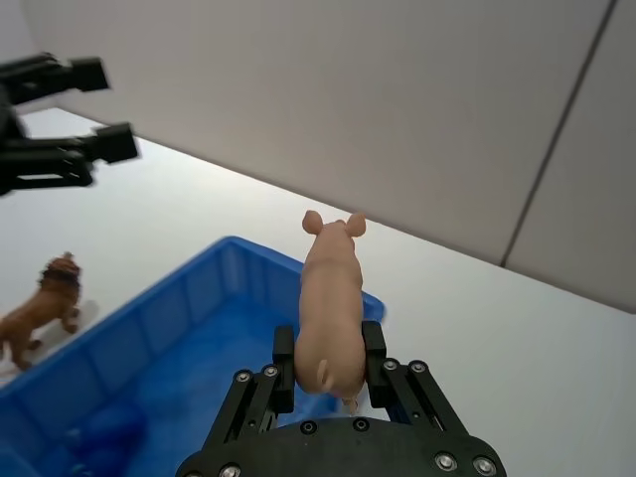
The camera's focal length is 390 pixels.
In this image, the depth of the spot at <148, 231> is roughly 51.9 centimeters.
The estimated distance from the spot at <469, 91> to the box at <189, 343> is 39.2 centimeters.
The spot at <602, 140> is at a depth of 38.1 centimeters.
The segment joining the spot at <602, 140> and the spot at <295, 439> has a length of 42.5 centimeters.
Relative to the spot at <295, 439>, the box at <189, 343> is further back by 26.3 centimeters.
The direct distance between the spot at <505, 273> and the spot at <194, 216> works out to 41.9 centimeters.
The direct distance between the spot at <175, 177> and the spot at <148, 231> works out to 15.1 centimeters.
